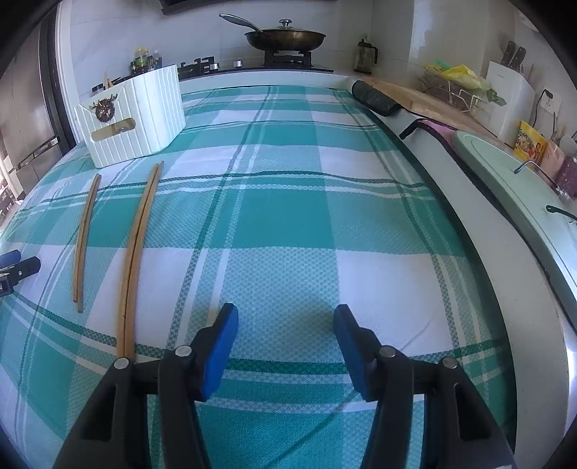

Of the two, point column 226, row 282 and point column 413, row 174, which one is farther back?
point column 413, row 174
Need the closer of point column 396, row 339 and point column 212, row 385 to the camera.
point column 212, row 385
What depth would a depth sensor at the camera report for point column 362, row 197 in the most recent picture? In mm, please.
~191 mm
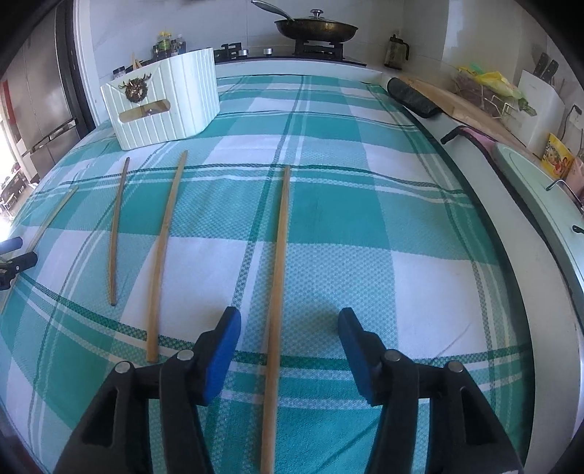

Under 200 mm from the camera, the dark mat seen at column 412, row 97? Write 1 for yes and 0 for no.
0
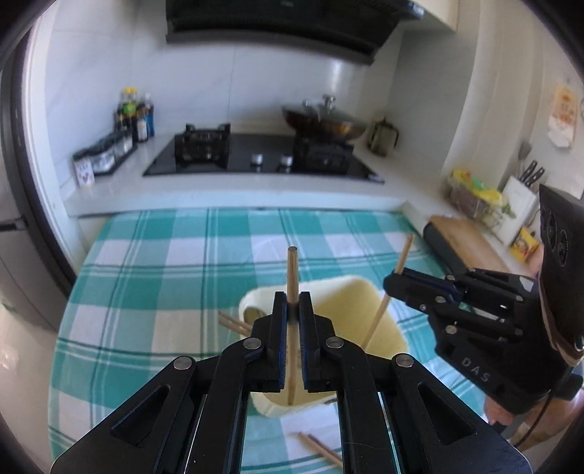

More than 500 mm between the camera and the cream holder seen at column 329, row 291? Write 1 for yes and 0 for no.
0
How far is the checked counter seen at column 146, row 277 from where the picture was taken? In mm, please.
~351 mm
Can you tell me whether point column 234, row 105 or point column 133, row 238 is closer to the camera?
point column 133, row 238
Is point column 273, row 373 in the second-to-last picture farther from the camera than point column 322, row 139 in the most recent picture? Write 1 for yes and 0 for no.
0
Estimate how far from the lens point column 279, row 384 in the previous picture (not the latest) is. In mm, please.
~102 mm
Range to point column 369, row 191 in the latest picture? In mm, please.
~624 mm
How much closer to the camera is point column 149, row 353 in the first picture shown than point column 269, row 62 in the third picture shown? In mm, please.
644 mm
